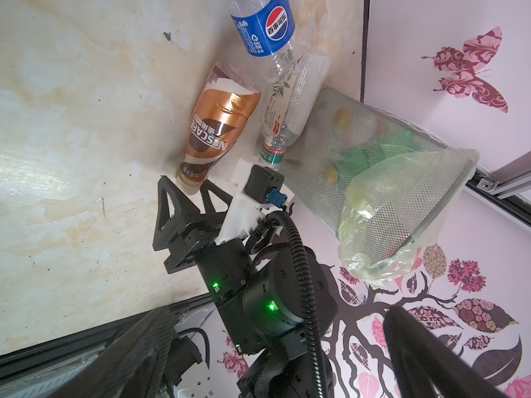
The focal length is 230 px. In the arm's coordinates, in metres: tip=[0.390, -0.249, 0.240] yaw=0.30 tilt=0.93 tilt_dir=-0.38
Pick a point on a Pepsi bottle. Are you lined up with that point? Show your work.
Pepsi bottle: at (262, 17)
Spot straight below the gripper: (65, 83)
Gap right in the image ≈ 0.160 m
Gap up in the image ≈ 0.013 m
Image right, in the arm's axes = (cos(yaw), sin(yaw)) = (cos(0.30), sin(0.30)) = (0.955, 0.296)
Image up, in the arm's axes = (-sin(yaw), cos(yaw)) = (-0.296, 0.955)
Move = gap right · image right + gap up · image up = 0.160 · (0.955, 0.296) + 0.013 · (-0.296, 0.955) = (0.149, 0.060) m
Target = tip + move = (0.390, -0.249) + (0.149, 0.060) = (0.539, -0.189) m
Length of the move = √(0.149² + 0.060²) = 0.161 m
Lined up (within 0.02 m)? 0.161 ≥ 0.02, so no
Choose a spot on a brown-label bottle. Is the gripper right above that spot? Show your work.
Brown-label bottle: at (226, 104)
Spot straight below the gripper: (65, 83)
Gap right in the image ≈ 0.103 m
Gap up in the image ≈ -0.045 m
Image right, in the arm's axes = (cos(yaw), sin(yaw)) = (cos(0.30), sin(0.30)) = (0.955, 0.296)
Image up, in the arm's axes = (-sin(yaw), cos(yaw)) = (-0.296, 0.955)
Move = gap right · image right + gap up · image up = 0.103 · (0.955, 0.296) + (-0.045) · (-0.296, 0.955) = (0.112, -0.012) m
Target = tip + move = (0.390, -0.249) + (0.112, -0.012) = (0.502, -0.261) m
Length of the move = √(0.112² + (-0.012)²) = 0.113 m
Lined up (within 0.02 m)? 0.113 ≥ 0.02, so no
